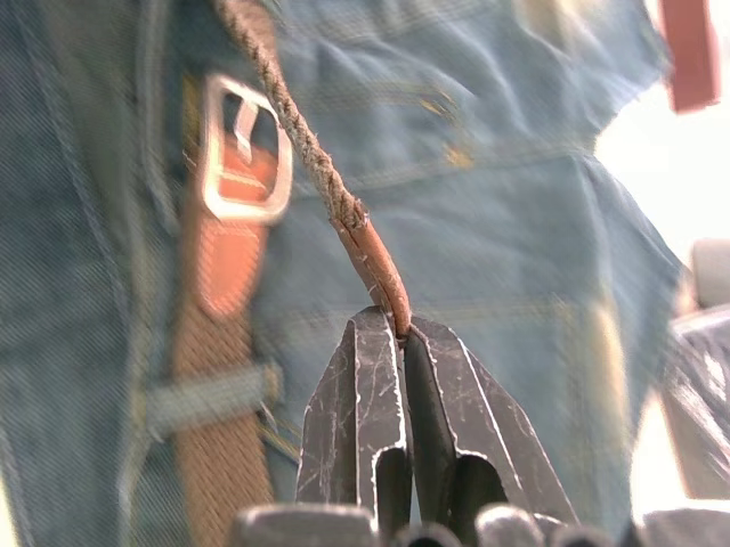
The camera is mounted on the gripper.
From the viewpoint of this photo, the buckle at (242, 154) is 16.4 centimetres away.
In camera coordinates, the spot at pixel (382, 195) has a depth of 21.5 centimetres.
The camera's distance to the spot at pixel (651, 135) comes out to 40.2 centimetres.
